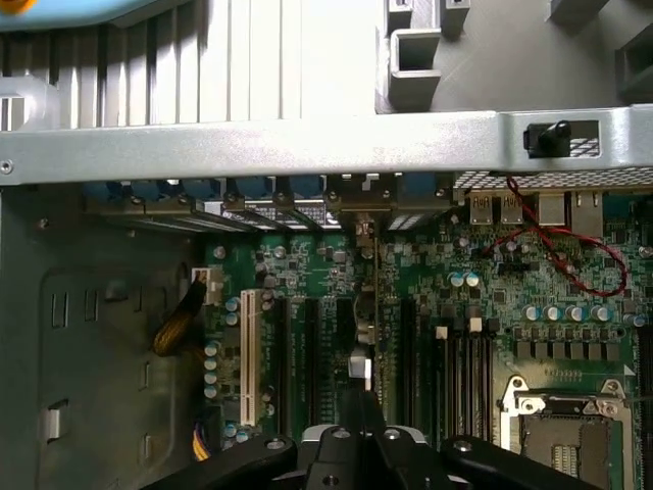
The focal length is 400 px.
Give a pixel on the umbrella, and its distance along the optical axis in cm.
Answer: Umbrella not visible.
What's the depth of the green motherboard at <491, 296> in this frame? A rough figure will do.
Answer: 25 centimetres.
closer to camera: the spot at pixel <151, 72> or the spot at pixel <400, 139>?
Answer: The spot at pixel <400, 139>.
